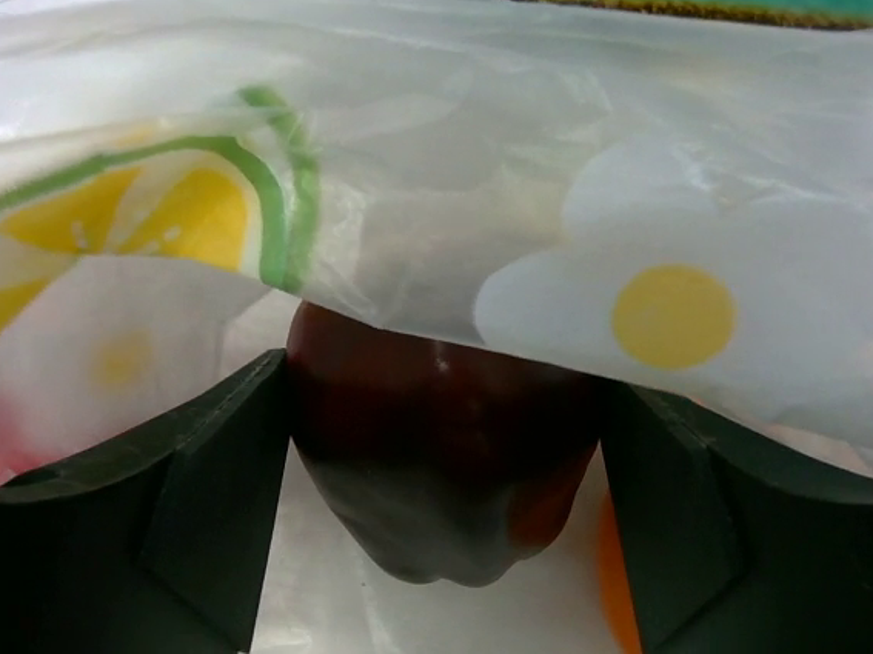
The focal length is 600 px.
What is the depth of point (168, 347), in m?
0.18
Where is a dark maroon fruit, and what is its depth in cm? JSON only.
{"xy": [444, 440], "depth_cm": 10.9}
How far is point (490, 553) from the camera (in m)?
0.13
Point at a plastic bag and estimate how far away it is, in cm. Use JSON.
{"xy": [605, 177], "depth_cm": 18.1}
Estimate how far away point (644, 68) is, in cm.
19.2
